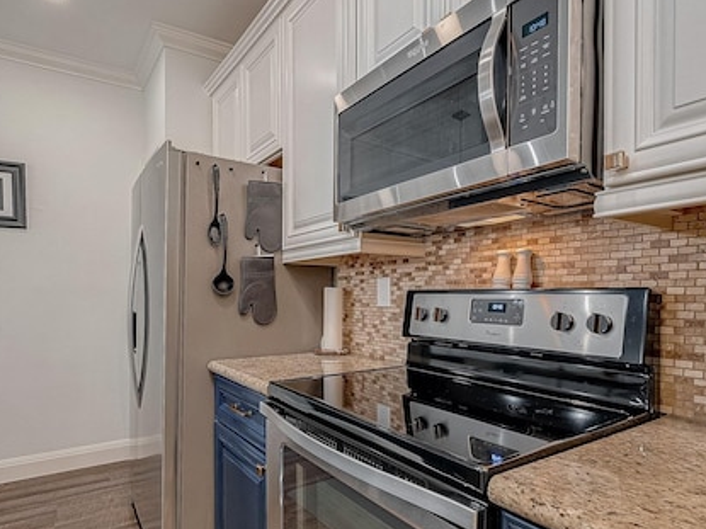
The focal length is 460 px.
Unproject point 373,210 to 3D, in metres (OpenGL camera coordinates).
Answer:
(0.05, 0.15, -1.36)

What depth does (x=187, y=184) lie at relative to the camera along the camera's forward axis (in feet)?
5.76

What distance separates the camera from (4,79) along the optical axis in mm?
2726

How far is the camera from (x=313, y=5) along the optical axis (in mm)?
1800

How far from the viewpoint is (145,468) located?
1909mm

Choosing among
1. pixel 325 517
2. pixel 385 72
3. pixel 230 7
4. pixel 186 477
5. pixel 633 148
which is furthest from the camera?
pixel 230 7

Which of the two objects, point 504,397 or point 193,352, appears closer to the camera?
point 504,397

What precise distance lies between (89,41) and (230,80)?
101 centimetres

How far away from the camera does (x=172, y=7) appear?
8.12ft

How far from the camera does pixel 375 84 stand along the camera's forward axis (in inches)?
54.0

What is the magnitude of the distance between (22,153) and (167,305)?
1.91 m

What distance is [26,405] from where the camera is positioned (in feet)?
8.68

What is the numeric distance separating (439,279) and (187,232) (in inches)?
38.3

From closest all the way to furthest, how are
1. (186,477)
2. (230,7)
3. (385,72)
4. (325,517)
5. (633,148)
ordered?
(633,148), (325,517), (385,72), (186,477), (230,7)

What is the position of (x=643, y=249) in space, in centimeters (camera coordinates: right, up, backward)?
(67, 3, -114)

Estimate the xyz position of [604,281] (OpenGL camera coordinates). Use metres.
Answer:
(0.62, -0.05, -1.20)

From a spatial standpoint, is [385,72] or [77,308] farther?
[77,308]

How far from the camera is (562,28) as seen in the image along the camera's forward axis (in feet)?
3.06

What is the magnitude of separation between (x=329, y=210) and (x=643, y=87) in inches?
39.1

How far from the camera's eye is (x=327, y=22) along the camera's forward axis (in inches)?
67.5

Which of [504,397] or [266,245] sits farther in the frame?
[266,245]

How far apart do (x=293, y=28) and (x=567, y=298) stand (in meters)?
1.49

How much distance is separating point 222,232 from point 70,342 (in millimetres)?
1768
